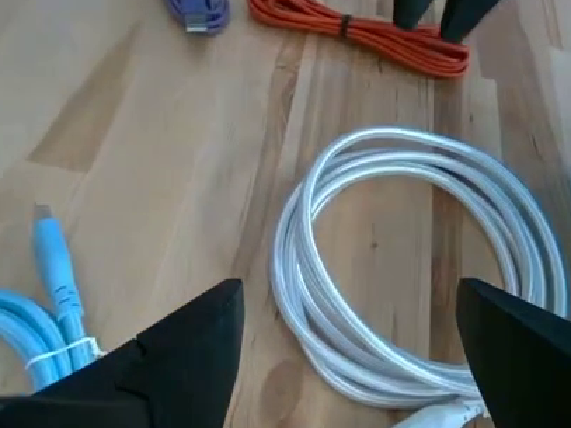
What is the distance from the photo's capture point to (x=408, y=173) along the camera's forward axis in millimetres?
245

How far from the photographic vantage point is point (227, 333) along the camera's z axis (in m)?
0.091

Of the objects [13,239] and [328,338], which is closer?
[328,338]

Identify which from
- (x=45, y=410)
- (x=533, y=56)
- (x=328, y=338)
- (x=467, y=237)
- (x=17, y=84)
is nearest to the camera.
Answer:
(x=45, y=410)

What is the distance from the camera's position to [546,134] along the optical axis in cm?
28.1

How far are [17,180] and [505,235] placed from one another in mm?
250

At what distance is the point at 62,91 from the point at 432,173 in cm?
21.0

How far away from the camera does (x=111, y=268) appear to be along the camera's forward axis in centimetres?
21.4

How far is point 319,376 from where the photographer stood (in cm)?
19.8

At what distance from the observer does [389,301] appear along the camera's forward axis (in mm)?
218

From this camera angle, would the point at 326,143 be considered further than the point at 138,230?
Yes

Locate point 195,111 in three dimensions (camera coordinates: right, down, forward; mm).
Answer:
(-50, -58, 263)

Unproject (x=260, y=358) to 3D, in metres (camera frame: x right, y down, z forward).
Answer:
(-0.011, 0.064, 0.200)

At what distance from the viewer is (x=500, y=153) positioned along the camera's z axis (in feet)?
0.884

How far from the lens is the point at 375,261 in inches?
8.95

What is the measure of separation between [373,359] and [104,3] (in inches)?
10.65

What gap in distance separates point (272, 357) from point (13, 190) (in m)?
0.150

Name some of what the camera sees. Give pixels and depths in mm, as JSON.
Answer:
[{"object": "coil", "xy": [449, 171], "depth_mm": 253}]
